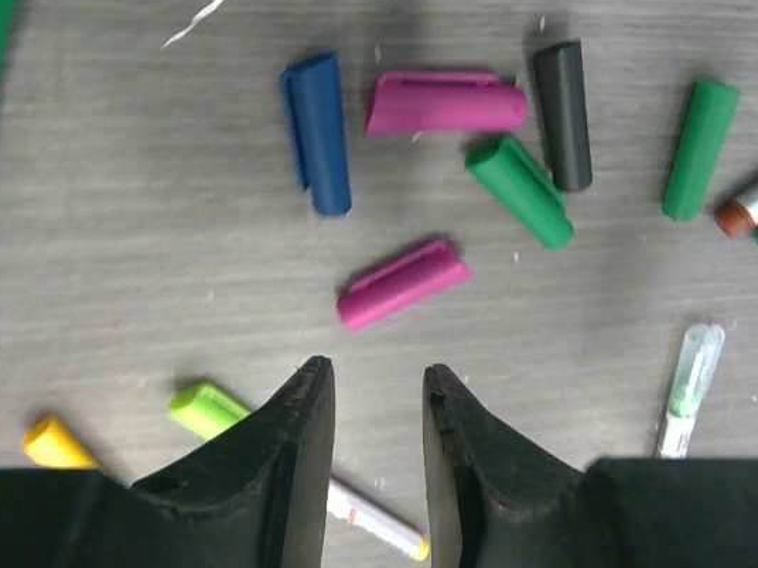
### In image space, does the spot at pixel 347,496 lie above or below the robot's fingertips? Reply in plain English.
The spot at pixel 347,496 appears below the robot's fingertips in the image.

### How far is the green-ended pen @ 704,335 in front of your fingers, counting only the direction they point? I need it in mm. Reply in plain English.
The remaining forward travel before the fingers are even with the green-ended pen @ 704,335 is 53 mm.

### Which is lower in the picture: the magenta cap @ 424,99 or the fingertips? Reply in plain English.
The fingertips are lower in the picture.

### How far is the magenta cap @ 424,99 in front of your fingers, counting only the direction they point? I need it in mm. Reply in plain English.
The remaining forward travel before the fingers are even with the magenta cap @ 424,99 is 53 mm.

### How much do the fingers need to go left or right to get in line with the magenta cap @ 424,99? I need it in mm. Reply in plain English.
To be in line with the magenta cap @ 424,99, the fingertips should slide 12 mm right.

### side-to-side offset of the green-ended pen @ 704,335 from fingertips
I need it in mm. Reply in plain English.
I need to move sideways to line up with the green-ended pen @ 704,335, and the move is 121 mm right.

